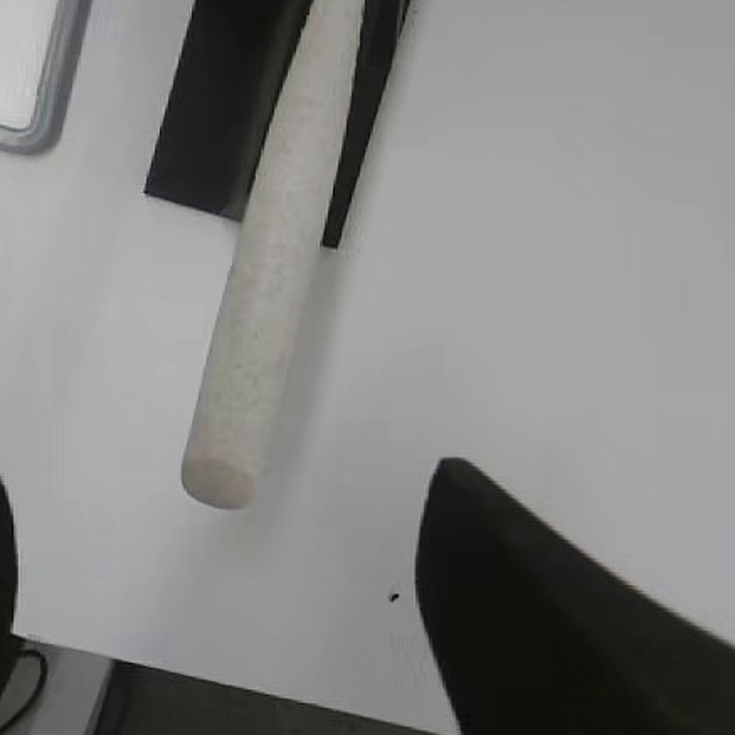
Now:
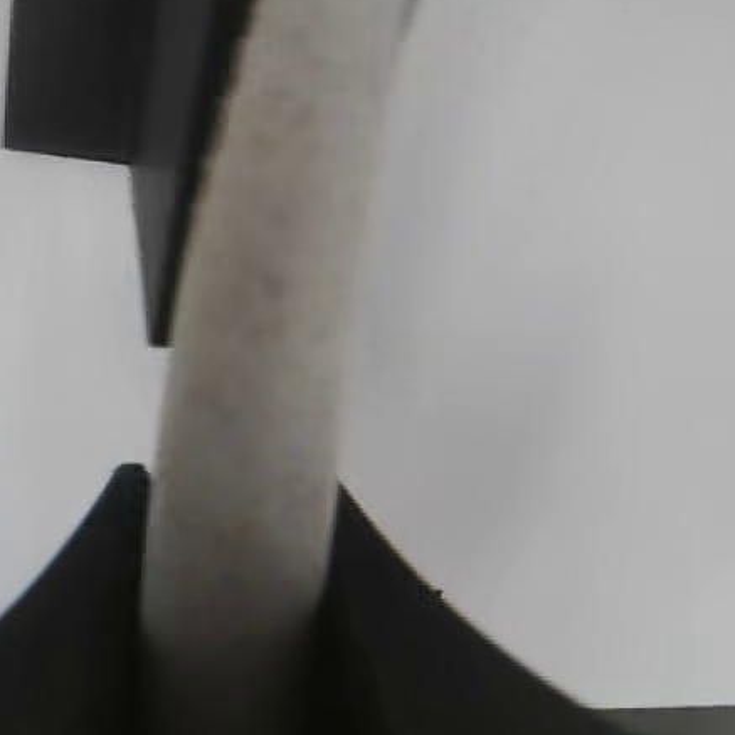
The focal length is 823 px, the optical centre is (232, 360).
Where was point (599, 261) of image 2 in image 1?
[508, 330]
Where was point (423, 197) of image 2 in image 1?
[390, 266]
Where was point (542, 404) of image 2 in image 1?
[470, 434]
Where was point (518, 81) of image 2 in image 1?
[453, 202]
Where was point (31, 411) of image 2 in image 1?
[112, 374]
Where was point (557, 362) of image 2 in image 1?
[481, 401]
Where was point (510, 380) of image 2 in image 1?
[447, 410]
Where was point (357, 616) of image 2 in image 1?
on the gripper
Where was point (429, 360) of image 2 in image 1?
[390, 384]
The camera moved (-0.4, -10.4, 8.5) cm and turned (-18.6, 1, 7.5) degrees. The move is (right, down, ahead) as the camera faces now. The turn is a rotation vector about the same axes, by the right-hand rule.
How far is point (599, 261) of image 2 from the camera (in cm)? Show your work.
Match in image 1: (508, 330)
Lens distortion: small
Corrected for the turn = (508, 330) rotated by (18.6, -1, -7.5) degrees = (487, 12)
Parallax in y = 12 - 261 = -249 px
Pixels from centre = 12 - 360 = -348 px
Depth = (focal length * move down - pixels from centre * move ahead) / parallax = (823 * (-10.4) - (-348) * 8.5) / (-249) = (-8559.2 - (-2958)) / (-249) = -5601.2 / (-249) = 22.5 cm
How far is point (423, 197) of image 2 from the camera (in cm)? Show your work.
Match in image 1: (390, 266)
Lens distortion: small
Corrected for the turn = (390, 266) rotated by (18.6, -1, -7.5) degrees = (357, -46)
Parallax in y = -46 - 197 = -243 px
Pixels from centre = -46 - 360 = -406 px
Depth = (focal length * move down - pixels from centre * move ahead) / parallax = (823 * (-10.4) - (-406) * 8.5) / (-243) = (-8559.2 - (-3451)) / (-243) = -5108.2 / (-243) = 21.0 cm
